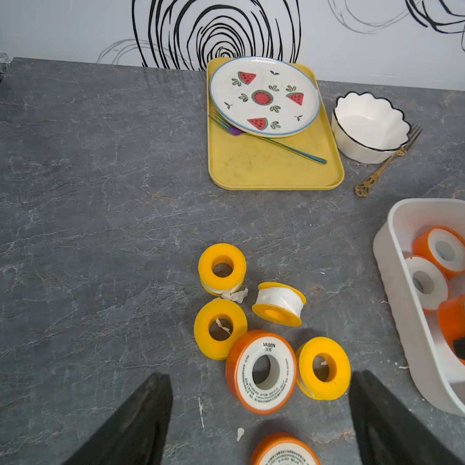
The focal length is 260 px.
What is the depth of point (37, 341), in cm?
27.6
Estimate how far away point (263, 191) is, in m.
0.406
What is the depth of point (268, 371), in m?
0.295
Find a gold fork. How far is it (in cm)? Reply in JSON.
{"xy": [364, 188], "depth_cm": 43.5}
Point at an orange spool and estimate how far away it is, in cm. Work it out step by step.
Pixel: (263, 398)
Endpoints: (228, 356), (294, 387)
Size in pixels = sqrt((294 - 228)^2 + (387 - 356)^2) = 73 px
Real size: about 7.5 cm
Distance = focal length * real size / size in pixels = 260 * 7.5 / 73 = 26.7 cm
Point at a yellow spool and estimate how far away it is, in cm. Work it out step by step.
Pixel: (322, 347)
Endpoints: (299, 369), (351, 368)
Size in pixels = sqrt((351 - 299)^2 + (369 - 368)^2) = 52 px
Real size: about 5.8 cm
Distance = focal length * real size / size in pixels = 260 * 5.8 / 52 = 29.0 cm
